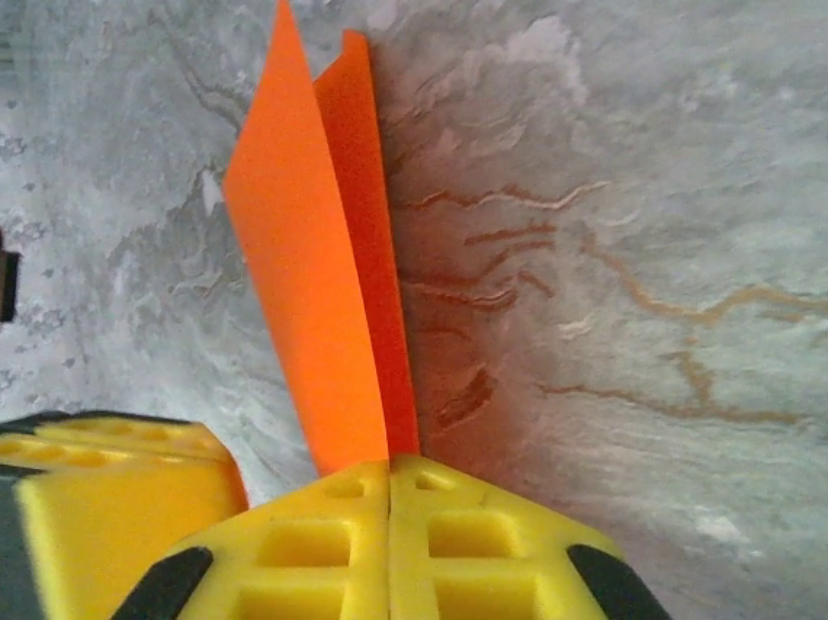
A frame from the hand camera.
To face the orange paper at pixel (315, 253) head-on, the hand should translate 1.9 centimeters to the left and 1.3 centimeters up.
Measured along the approach axis, the fingertips are short of the orange paper by 6.7 centimeters.
